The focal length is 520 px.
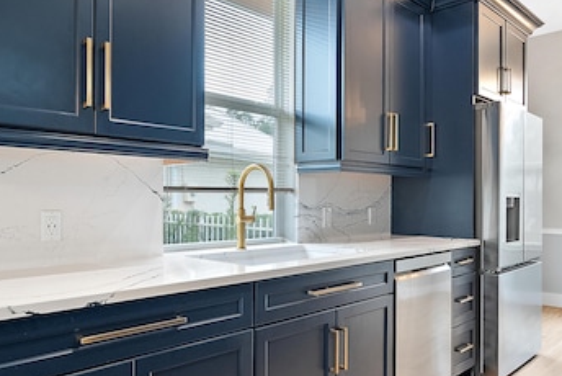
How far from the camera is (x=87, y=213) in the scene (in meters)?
2.07

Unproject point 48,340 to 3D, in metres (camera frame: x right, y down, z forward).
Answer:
(-0.61, 0.40, 1.32)

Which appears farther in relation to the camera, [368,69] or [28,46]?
[368,69]

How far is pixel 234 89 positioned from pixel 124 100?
1075 mm

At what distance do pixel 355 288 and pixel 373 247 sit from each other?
53cm

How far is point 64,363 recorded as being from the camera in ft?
4.41

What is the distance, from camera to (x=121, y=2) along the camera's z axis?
185cm

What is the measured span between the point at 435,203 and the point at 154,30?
2.35 metres

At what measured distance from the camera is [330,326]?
221cm

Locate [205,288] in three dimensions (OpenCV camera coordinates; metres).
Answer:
(-0.25, 0.33, 1.67)

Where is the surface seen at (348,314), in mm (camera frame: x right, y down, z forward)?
(307, 579, 2315)

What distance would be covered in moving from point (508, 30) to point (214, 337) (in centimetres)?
331

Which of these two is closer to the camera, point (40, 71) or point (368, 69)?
point (40, 71)

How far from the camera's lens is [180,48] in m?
2.02

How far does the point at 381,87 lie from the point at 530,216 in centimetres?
155

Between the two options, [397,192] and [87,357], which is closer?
[87,357]

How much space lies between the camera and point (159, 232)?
7.62 ft

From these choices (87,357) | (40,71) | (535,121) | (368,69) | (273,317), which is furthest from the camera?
(535,121)

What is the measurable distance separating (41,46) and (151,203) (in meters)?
0.85

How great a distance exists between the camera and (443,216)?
352cm

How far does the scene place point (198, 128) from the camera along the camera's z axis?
2.08 meters

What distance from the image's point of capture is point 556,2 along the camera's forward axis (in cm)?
498

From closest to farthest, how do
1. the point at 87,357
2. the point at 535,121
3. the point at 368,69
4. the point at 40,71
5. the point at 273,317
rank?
the point at 87,357
the point at 40,71
the point at 273,317
the point at 368,69
the point at 535,121
